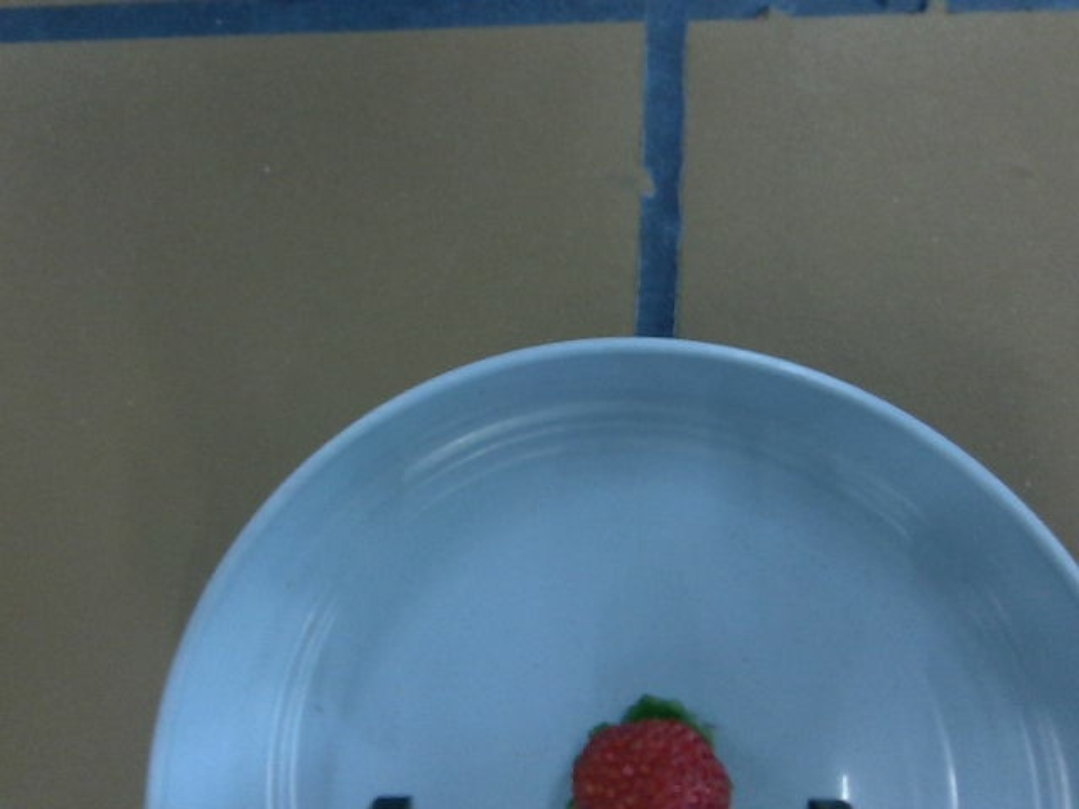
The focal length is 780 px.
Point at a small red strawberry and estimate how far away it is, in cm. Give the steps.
Location: (646, 762)
Edge pixels: (582, 752), (713, 752)
Apparent span = 713 - 582 = 131 px
Physical span ≈ 2.8 cm
Depth = focal length · physical span / apparent span = 780 · 2.8 / 131 = 16.7 cm
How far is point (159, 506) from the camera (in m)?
0.193
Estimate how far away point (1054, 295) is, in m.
0.168
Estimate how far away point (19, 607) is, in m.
0.197
